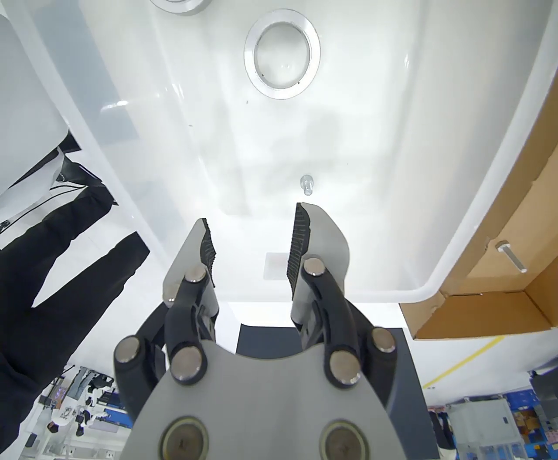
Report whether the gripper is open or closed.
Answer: It is open.
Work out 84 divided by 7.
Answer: 84 divided by 7 is 12.
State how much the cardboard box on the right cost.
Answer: Can't tell from the photo.
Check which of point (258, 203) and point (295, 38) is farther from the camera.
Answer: Point (258, 203).
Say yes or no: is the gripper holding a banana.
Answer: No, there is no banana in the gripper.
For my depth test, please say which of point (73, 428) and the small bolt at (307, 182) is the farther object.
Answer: Point (73, 428).
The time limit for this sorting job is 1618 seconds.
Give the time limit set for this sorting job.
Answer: 1618 seconds
